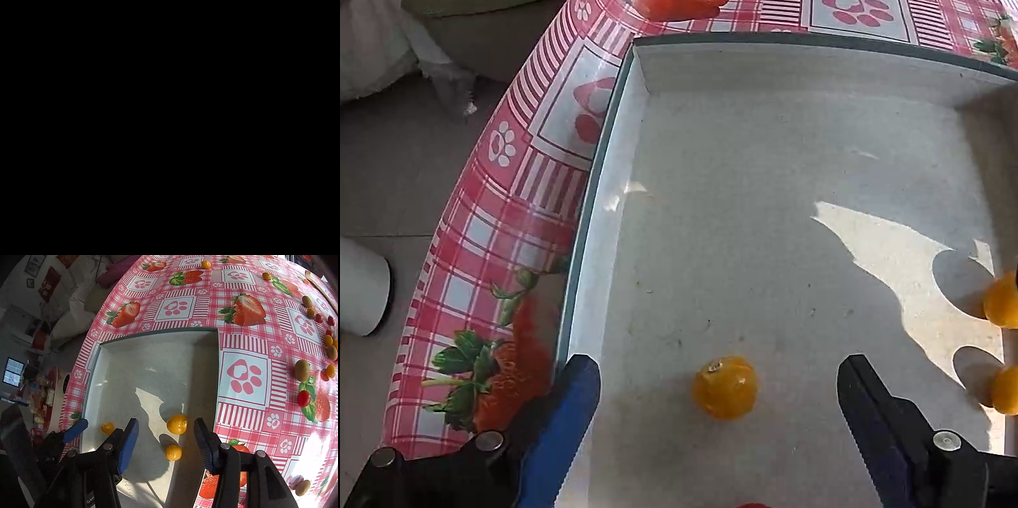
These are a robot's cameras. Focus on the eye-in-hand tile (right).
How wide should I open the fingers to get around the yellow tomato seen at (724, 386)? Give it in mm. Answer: Approximately 22 mm.
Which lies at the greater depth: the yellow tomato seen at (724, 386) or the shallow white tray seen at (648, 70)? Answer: The shallow white tray.
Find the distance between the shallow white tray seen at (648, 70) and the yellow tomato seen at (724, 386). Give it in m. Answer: Approximately 0.147 m.
